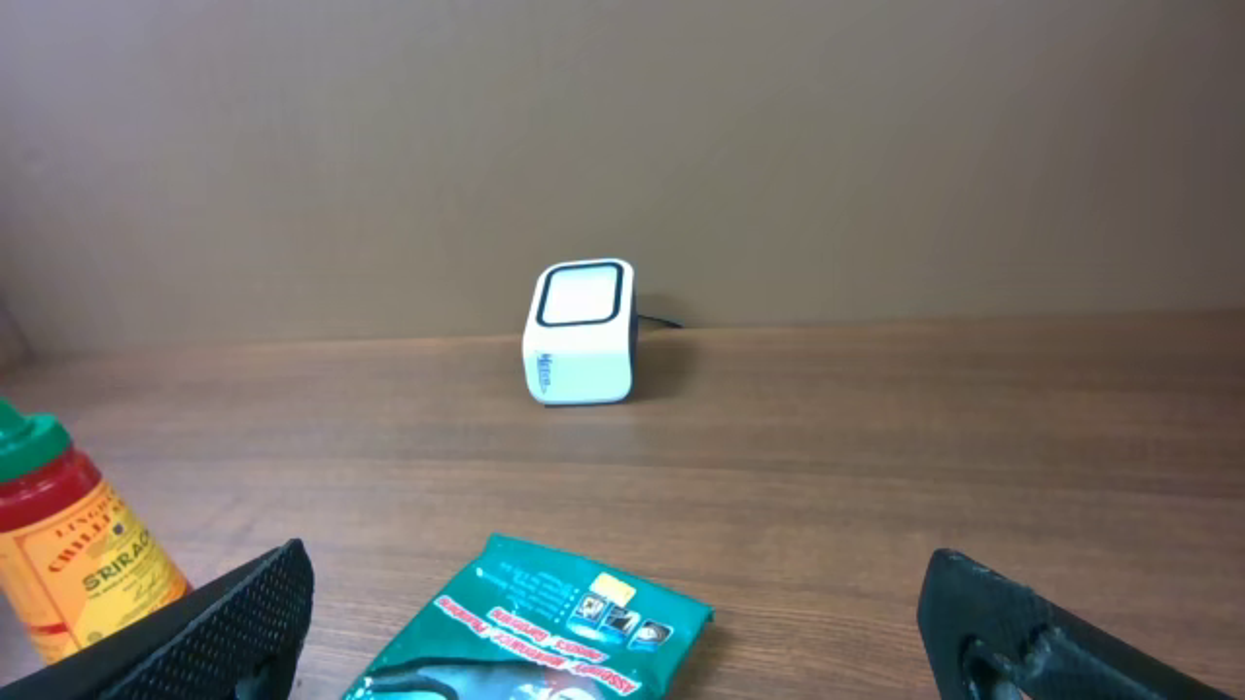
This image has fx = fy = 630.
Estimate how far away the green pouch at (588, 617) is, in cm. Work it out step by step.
Actual size ≈ 14.6 cm
Endpoints: (415, 617), (711, 617)
Size in pixels = 711 − 415 = 296 px
Depth = focal length × actual size ÷ size in pixels = 630 × 14.6 ÷ 296 = 31.1 cm
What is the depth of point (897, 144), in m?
0.53
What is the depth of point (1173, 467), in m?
0.36
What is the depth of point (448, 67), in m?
0.58
